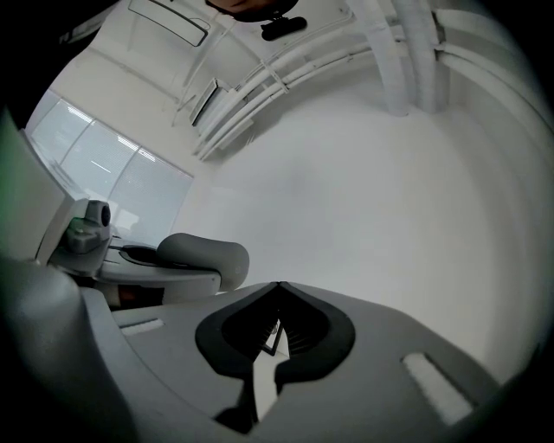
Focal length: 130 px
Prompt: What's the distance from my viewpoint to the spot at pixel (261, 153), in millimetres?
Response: 1267

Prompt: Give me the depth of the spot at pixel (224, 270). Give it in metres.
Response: 0.131

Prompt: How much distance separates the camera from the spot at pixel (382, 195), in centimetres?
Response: 45.3

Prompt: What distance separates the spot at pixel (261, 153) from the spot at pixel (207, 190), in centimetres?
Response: 135.1

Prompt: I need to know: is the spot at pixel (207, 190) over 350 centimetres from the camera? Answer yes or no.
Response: no

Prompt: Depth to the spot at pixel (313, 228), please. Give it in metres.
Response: 0.604

